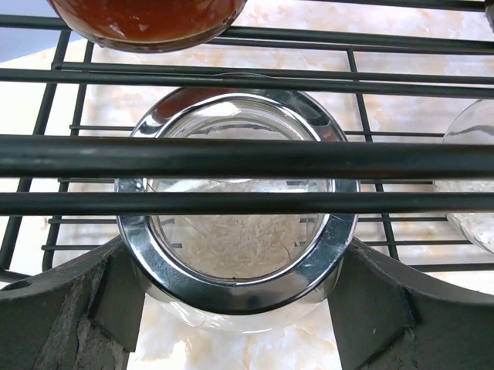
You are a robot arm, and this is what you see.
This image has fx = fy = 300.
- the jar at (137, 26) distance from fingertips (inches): 4.1
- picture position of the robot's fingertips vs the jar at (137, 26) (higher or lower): lower
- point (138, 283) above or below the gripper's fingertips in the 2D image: below
